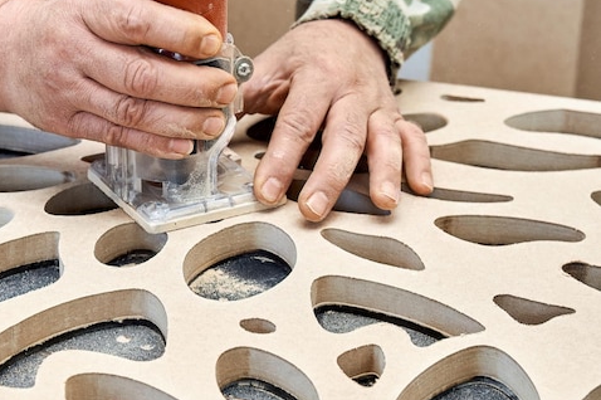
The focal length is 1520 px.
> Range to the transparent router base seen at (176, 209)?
34.4in
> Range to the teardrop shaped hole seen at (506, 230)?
35.3in
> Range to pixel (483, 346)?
30.4in
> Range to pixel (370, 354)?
30.6in
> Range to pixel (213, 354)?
30.1in
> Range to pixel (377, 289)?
32.5in
